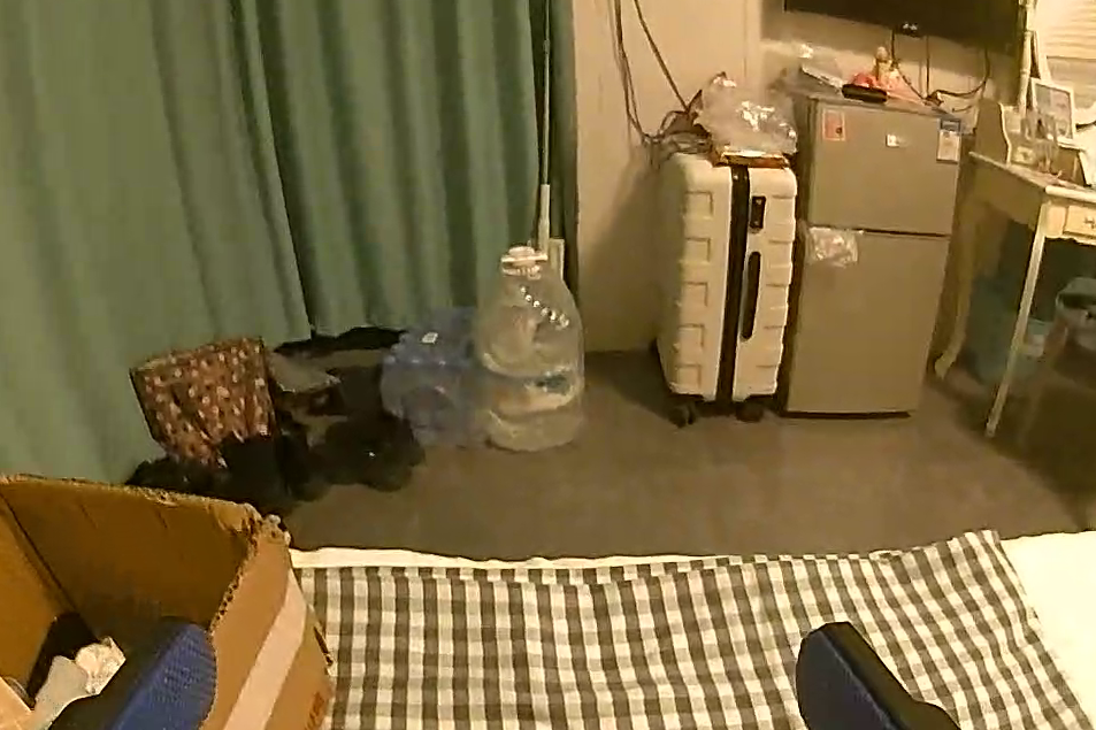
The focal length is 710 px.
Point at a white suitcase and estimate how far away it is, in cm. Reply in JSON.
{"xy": [726, 219], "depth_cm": 142.7}
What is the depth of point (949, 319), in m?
1.800
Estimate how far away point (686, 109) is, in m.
1.668
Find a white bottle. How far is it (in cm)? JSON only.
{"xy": [528, 333], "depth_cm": 148.2}
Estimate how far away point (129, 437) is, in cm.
142.5
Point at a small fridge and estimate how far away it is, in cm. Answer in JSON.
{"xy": [879, 173], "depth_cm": 134.2}
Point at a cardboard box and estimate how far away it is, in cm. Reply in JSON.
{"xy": [29, 551], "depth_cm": 37.7}
